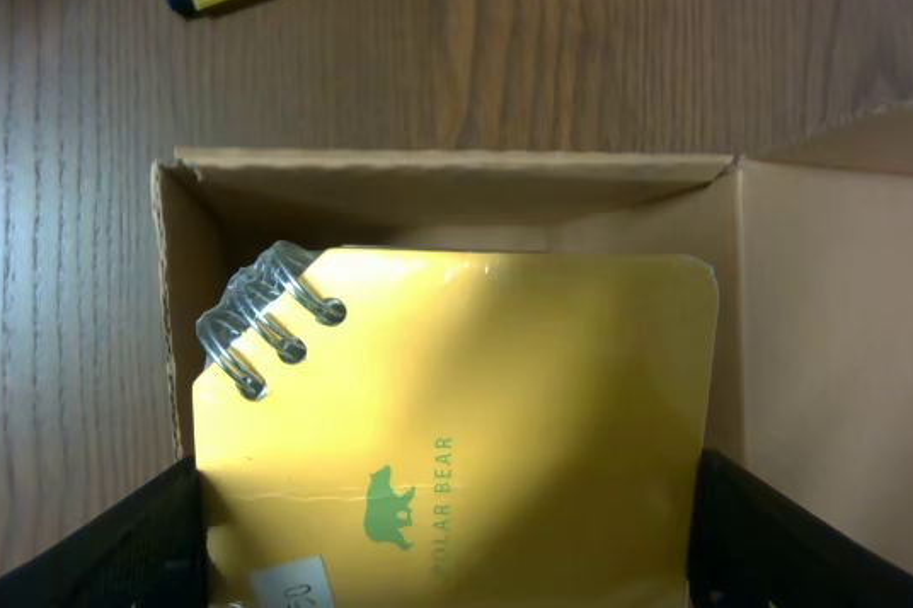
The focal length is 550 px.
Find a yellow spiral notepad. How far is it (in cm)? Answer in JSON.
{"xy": [447, 455], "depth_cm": 7.9}
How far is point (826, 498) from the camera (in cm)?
16.2
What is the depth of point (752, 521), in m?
0.069
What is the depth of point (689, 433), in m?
0.081
